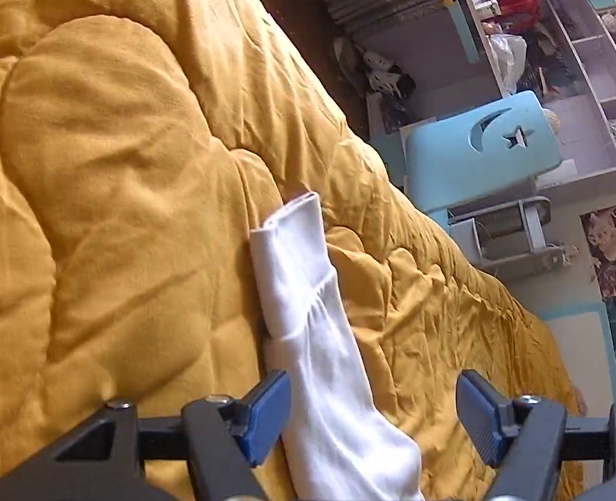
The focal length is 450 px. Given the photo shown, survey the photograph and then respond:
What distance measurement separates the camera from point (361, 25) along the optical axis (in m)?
2.292

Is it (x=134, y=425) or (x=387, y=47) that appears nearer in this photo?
(x=134, y=425)

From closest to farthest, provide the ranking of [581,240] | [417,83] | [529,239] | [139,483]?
[139,483] → [529,239] → [581,240] → [417,83]

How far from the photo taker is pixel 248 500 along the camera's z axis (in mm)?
61

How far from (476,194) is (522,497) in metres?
1.050

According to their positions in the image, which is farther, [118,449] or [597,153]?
[597,153]

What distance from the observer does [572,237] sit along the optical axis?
1.815 m

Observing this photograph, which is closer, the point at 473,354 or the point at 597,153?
the point at 473,354

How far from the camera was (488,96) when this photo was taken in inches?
69.25

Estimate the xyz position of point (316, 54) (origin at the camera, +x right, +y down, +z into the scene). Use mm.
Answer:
(14, -880, 1894)

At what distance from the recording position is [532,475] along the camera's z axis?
0.061 metres

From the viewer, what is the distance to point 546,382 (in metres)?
1.355

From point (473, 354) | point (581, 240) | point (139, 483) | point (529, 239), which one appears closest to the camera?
point (139, 483)

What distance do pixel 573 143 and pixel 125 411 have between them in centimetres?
215.2

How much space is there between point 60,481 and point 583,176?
1991mm

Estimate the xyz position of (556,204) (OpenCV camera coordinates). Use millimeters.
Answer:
(1120, -220, 1815)

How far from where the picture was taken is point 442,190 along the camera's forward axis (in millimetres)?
1081

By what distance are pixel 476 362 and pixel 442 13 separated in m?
2.032

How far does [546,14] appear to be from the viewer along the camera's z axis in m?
2.051

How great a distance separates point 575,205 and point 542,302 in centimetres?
49.4

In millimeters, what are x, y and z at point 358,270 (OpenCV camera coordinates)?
(43, 17, 386)

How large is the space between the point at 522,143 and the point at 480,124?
0.165 metres

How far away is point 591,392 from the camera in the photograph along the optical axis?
1.562 meters
